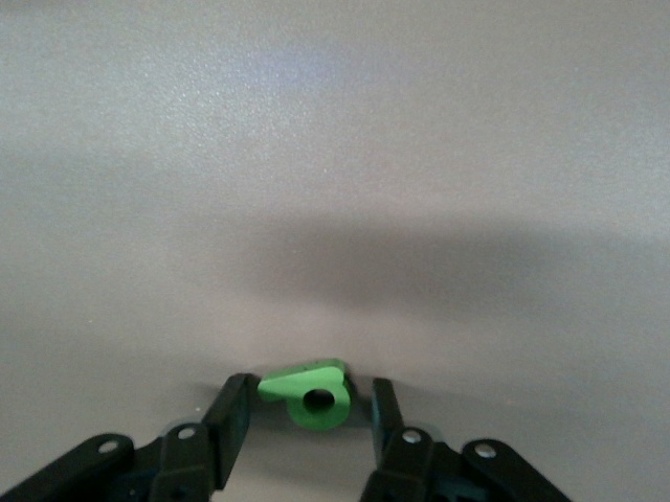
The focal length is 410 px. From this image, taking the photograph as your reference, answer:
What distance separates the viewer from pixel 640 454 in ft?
0.512

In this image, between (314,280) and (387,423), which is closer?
(387,423)

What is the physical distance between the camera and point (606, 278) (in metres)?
0.146

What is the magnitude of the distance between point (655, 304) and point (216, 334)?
16.3cm

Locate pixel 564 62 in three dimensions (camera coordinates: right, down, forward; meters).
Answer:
(0.076, -0.064, 0.135)

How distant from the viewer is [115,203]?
14.8cm

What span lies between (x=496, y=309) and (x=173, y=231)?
12.3cm

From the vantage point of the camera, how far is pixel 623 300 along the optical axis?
0.147 meters

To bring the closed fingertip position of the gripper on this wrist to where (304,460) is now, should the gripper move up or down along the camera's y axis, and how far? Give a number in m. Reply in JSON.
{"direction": "down", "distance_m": 0.024}

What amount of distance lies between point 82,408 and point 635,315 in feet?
0.712

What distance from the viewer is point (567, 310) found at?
0.486 ft

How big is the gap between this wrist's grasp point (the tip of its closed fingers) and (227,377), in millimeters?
35

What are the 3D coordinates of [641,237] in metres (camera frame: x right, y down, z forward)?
(0.108, -0.005, 0.143)

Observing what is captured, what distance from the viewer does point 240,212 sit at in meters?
0.147

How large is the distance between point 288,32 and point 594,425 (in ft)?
0.603

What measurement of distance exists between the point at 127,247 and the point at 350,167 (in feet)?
0.289

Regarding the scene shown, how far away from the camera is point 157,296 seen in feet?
0.503

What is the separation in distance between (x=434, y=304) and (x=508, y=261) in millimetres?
31

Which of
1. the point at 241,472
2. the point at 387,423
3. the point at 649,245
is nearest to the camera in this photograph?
the point at 387,423

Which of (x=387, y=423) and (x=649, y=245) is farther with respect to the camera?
(x=649, y=245)

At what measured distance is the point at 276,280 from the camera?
0.494 ft

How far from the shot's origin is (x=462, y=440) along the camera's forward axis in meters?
0.158

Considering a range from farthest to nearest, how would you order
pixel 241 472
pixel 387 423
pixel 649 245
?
pixel 241 472 > pixel 649 245 > pixel 387 423

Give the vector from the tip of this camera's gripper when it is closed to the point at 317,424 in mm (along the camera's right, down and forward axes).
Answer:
(3, 4, -15)

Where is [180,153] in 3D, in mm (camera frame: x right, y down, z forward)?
(-56, -36, 145)

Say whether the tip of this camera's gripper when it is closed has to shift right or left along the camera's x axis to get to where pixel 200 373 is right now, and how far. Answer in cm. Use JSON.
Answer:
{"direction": "left", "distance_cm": 4.3}
